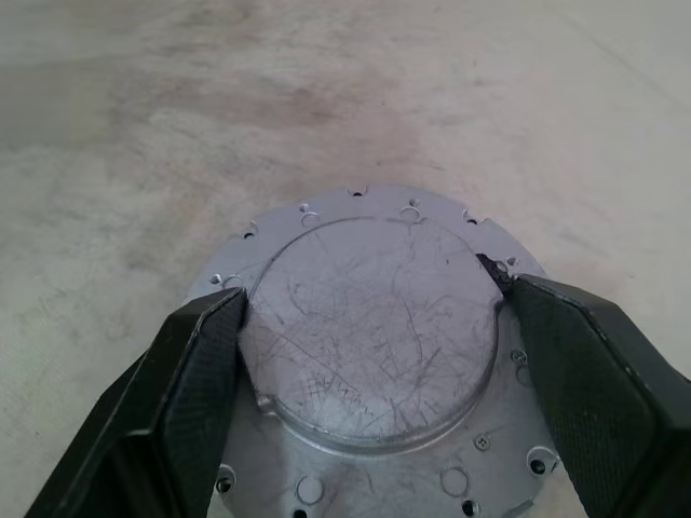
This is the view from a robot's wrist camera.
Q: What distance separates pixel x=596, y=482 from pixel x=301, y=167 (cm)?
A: 12.5
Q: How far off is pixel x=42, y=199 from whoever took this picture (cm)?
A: 14.5
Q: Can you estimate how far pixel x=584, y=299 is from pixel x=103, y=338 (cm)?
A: 11.7
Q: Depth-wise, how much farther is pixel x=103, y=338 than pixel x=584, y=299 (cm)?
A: 4.0
